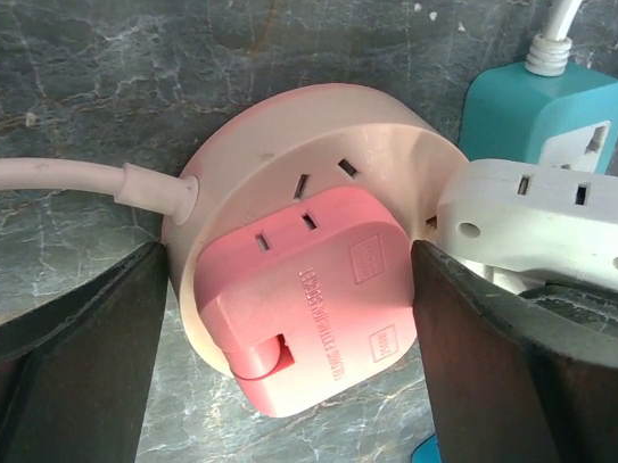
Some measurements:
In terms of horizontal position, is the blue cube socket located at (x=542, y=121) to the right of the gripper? yes
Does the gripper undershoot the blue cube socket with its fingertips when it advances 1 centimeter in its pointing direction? yes
